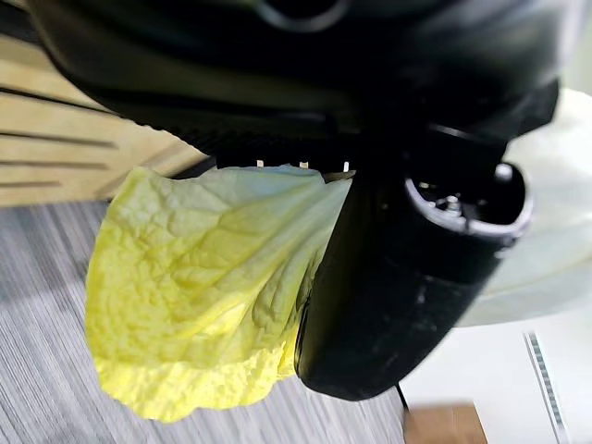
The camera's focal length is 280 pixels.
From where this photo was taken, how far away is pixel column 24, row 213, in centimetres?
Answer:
About 63.5 cm
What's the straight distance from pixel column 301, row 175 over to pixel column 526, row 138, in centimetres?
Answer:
About 6.7 cm
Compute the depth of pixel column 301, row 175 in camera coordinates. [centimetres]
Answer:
About 9.0 cm
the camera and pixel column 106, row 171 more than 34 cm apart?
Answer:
Yes
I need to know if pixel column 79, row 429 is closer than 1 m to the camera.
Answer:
Yes
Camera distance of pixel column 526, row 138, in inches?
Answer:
About 3.2 in
